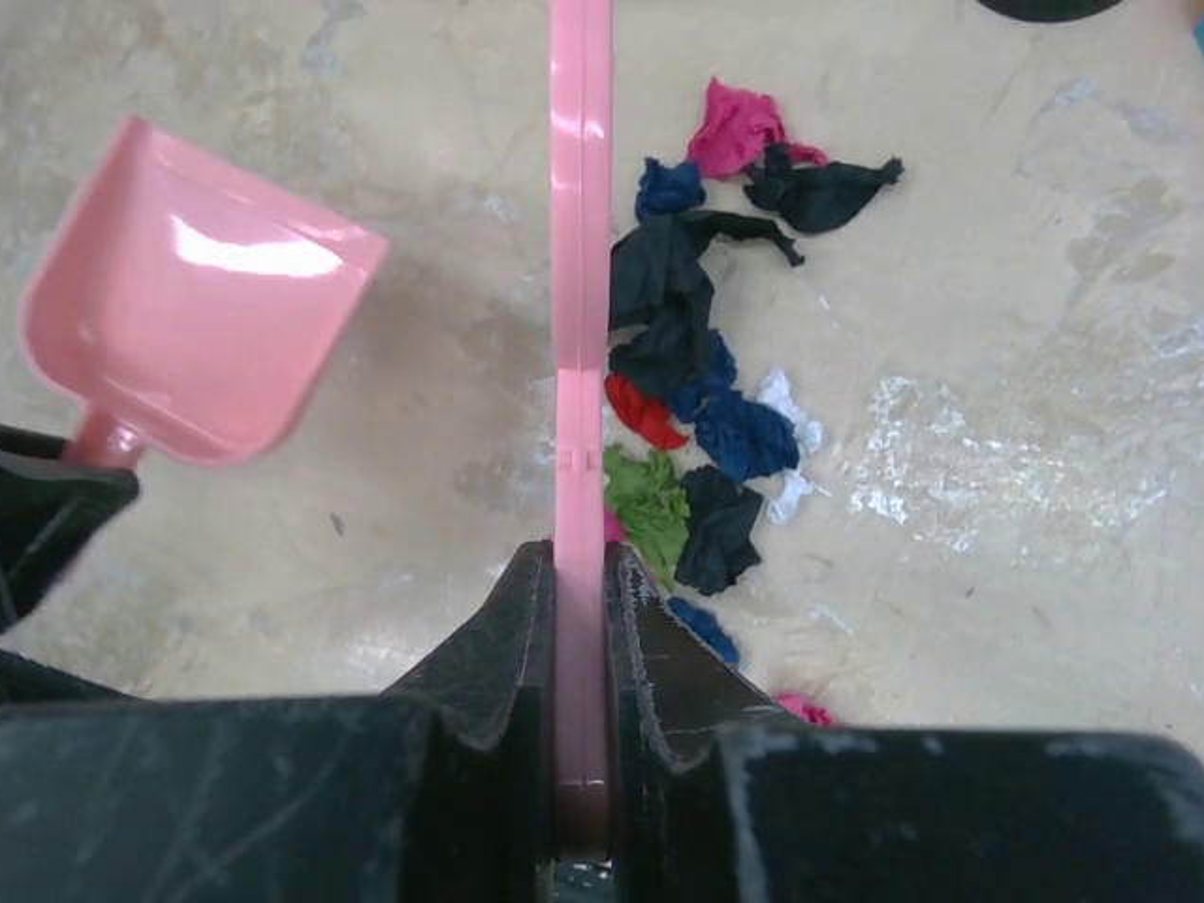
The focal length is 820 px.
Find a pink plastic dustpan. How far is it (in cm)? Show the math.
Pixel: (200, 283)
Edges: (46, 254), (309, 392)
Apparent span = √((309 - 46)² + (392 - 254)²) = 297 px
Real span ≈ 13.2 cm
Distance = focal length × real span / apparent span = 820 × 13.2 / 297 = 36.4 cm
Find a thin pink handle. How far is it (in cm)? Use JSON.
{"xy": [106, 446], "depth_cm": 35.1}
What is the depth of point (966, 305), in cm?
41.7
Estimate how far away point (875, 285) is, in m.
0.428
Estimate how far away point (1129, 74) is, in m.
0.406
